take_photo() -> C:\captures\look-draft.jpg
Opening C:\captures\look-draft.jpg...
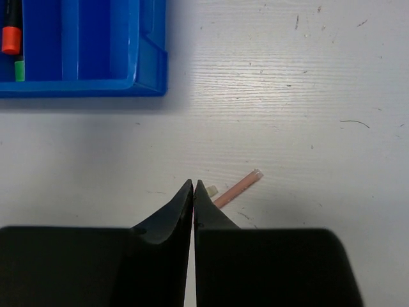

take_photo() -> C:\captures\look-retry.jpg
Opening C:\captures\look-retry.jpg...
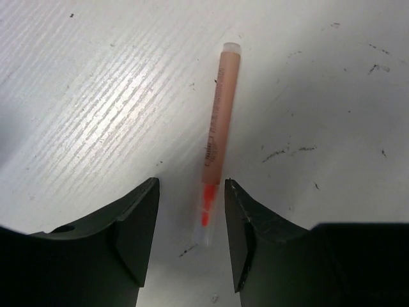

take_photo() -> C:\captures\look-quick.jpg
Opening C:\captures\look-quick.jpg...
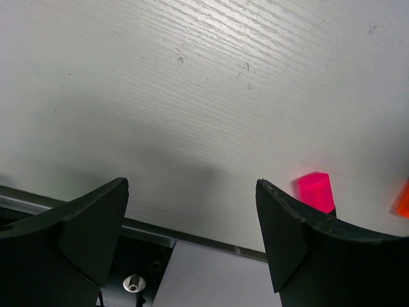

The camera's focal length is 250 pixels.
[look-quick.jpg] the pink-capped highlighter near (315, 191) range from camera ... 8.0 in
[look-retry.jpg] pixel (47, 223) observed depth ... 5.8 in
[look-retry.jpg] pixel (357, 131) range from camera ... 6.3 in
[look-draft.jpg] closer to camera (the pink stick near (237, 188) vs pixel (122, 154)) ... the pink stick near (237, 188)
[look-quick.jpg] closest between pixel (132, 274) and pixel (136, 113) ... pixel (136, 113)
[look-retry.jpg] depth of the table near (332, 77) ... 6.1 in
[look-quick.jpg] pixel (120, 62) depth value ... 6.8 in
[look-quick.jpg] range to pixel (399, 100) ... 8.0 in
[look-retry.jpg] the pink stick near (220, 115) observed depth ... 5.9 in
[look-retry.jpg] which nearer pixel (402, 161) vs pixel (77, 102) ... pixel (77, 102)
